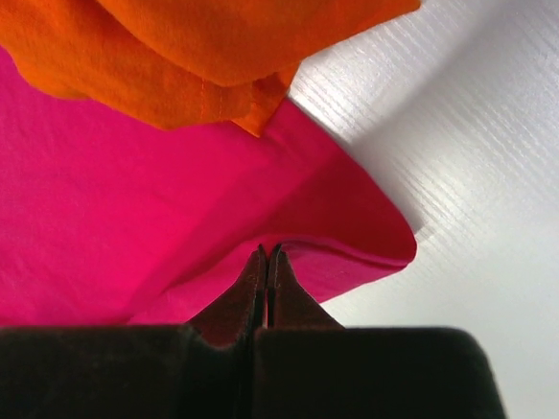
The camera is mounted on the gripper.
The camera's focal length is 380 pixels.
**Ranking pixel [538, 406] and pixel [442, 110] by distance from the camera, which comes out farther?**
Pixel [538, 406] lies farther out.

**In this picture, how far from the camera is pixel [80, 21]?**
9.4 cm, roughly.

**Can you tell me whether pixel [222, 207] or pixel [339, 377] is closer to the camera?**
Should be pixel [339, 377].

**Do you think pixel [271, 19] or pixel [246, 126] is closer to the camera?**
Pixel [271, 19] is the nearer one.

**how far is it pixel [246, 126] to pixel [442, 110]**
My estimate is 9.6 cm.

